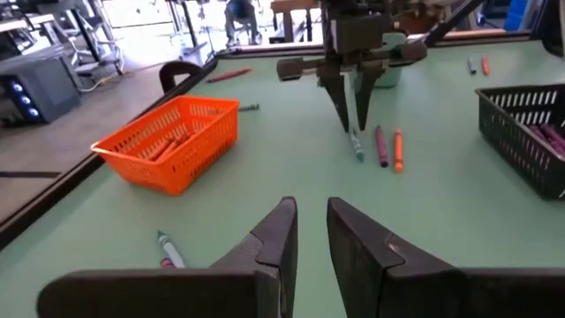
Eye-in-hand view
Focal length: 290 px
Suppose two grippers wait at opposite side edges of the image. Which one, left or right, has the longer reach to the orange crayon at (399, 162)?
Left.
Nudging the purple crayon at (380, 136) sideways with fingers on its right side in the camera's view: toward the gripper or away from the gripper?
Toward the gripper.
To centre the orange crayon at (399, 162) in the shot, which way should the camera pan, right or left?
Right.
